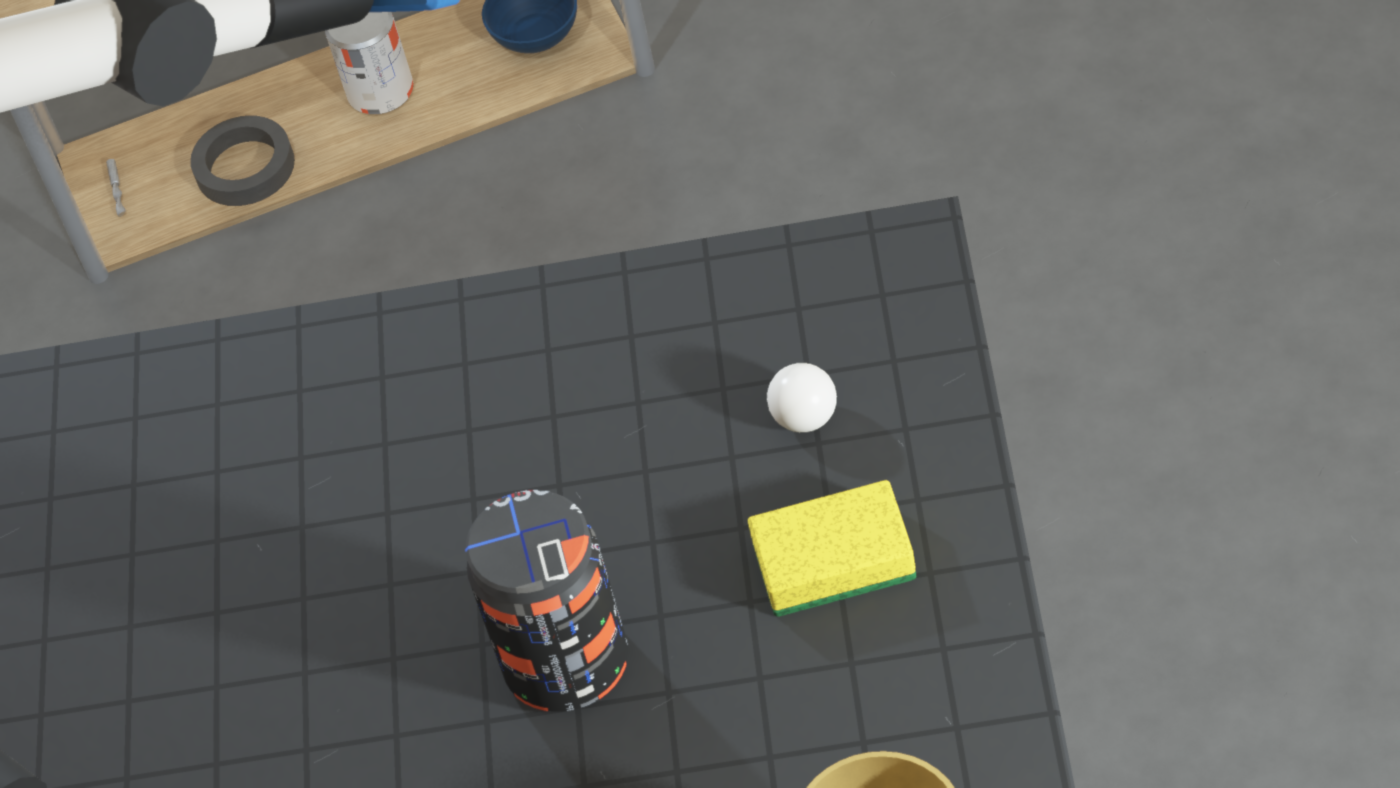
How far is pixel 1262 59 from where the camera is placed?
321.1 cm

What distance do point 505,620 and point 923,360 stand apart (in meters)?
0.345

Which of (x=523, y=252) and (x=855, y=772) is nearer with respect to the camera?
(x=855, y=772)

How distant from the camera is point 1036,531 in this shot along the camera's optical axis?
113.85 inches

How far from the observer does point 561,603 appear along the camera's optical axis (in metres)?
1.691

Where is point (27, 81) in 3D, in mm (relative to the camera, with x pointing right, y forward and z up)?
(-298, 1363, 139)

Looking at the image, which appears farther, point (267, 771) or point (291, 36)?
point (267, 771)

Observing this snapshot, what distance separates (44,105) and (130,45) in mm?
1974

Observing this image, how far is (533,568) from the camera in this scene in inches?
66.33

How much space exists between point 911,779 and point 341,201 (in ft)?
5.783

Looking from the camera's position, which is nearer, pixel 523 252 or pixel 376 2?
pixel 376 2

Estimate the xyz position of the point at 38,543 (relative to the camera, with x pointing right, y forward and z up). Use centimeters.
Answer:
(-41.0, 190.6, -9.3)

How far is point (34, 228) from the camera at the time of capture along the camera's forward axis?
10.870 ft

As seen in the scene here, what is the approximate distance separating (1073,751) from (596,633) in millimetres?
1102

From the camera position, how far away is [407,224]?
3.240 metres

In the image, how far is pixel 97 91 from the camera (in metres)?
3.427

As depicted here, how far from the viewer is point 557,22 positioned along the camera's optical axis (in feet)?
11.062
